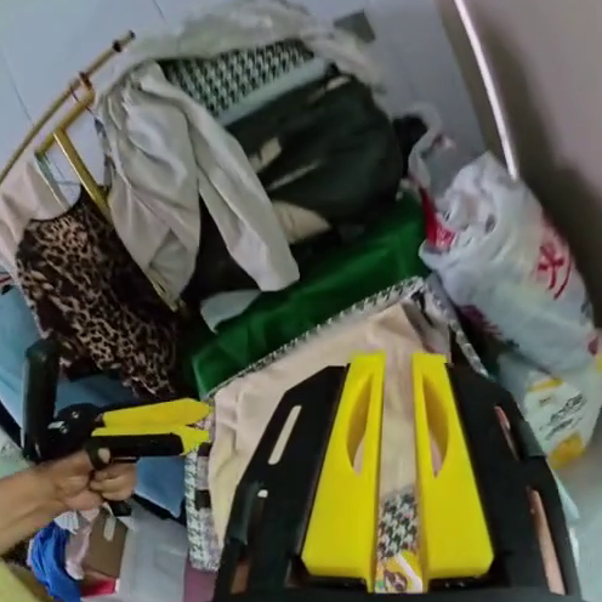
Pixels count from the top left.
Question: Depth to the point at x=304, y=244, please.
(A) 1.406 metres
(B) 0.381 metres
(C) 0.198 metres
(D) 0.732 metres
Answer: (D)

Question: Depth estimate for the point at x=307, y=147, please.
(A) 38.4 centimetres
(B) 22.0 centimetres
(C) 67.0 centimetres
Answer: (C)

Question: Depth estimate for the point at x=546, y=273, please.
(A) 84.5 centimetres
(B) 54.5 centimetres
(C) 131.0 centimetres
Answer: (B)

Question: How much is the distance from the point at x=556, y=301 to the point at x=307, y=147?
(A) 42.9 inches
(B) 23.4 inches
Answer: (B)

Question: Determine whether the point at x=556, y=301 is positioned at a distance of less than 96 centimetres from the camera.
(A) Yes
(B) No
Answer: (A)

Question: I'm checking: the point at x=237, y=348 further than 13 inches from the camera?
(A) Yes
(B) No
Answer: (A)

